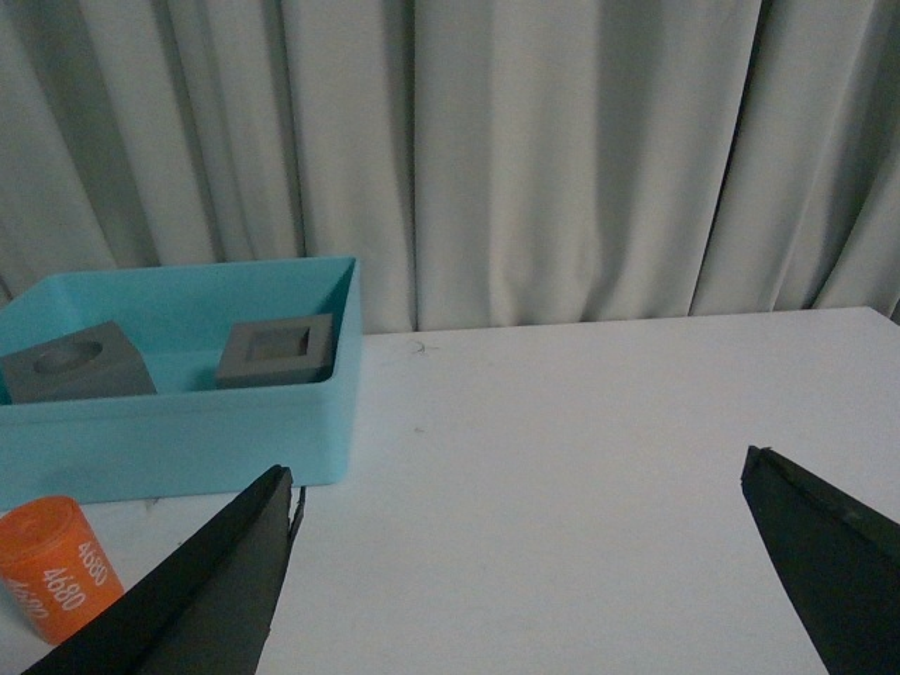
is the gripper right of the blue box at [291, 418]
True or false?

True

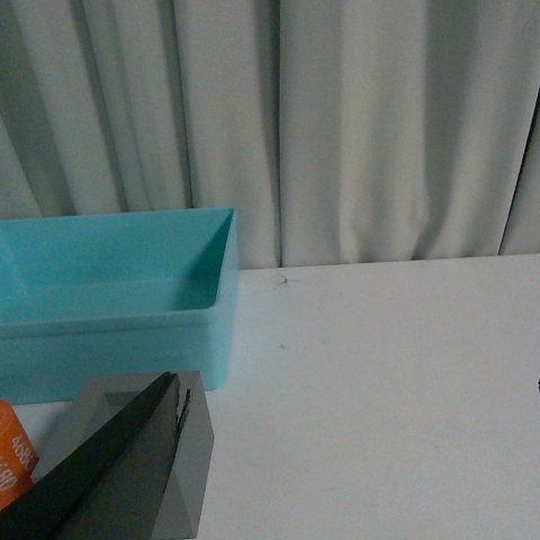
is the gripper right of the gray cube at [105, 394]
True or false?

True

